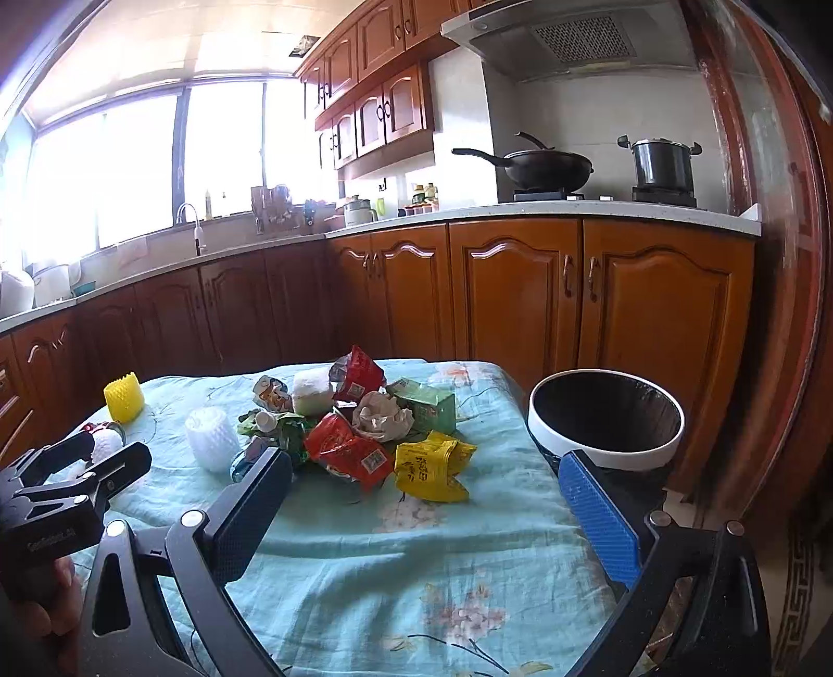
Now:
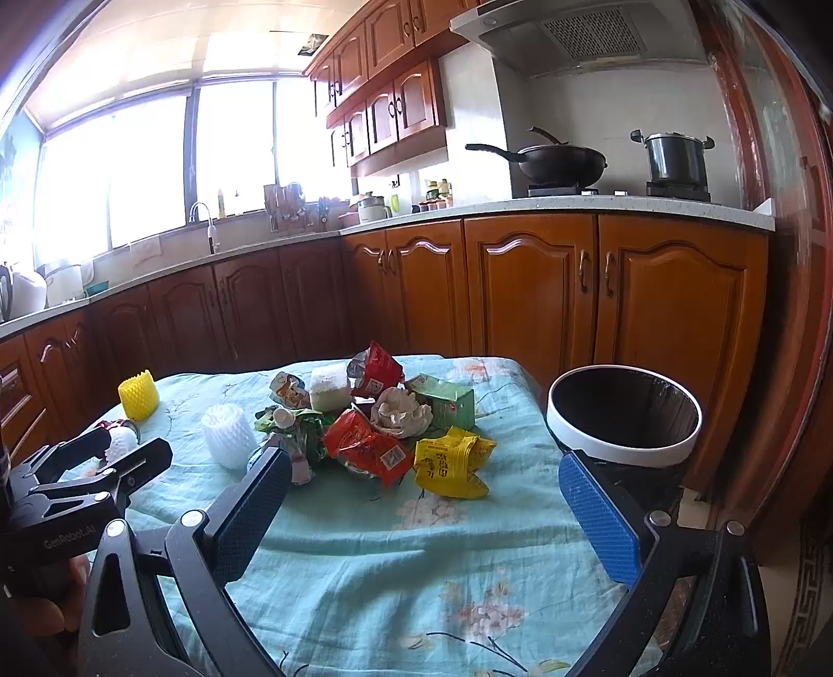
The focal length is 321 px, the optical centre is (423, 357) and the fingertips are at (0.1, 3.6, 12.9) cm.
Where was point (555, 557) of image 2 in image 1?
[535, 560]
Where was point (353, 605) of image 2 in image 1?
[334, 607]
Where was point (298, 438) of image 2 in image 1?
[280, 441]
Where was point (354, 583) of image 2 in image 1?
[335, 585]
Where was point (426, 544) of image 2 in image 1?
[406, 547]
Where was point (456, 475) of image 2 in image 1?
[435, 479]
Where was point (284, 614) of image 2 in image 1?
[267, 616]
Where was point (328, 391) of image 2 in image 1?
[310, 395]
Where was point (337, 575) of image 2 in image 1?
[319, 577]
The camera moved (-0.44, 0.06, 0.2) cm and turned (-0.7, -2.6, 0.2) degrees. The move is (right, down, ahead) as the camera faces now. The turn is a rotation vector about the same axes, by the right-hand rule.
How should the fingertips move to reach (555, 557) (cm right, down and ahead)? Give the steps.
Same point in image 1: (535, 560)
Lens distortion: too large to triangulate
Depth by eye ≈ 17.4 cm
Right of the camera ≈ 9.0 cm
Down from the camera ≈ 13.6 cm
Offset = (right, down, depth) − fingertips = (9.0, 13.6, 17.4) − (0.1, 3.6, 12.9) = (8.9, 10.0, 4.5) cm
Would closing now pinch that exact spot? no
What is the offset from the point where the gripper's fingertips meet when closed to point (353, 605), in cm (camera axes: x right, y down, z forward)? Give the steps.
Same point in image 1: (334, 607)
Lens distortion: too large to triangulate
Depth by eye ≈ 15.7 cm
Right of the camera ≈ -4.5 cm
Down from the camera ≈ 15.9 cm
Offset = (right, down, depth) − fingertips = (-4.5, 15.9, 15.7) − (0.1, 3.6, 12.9) = (-4.6, 12.3, 2.8) cm
Would closing now pinch that exact spot? no
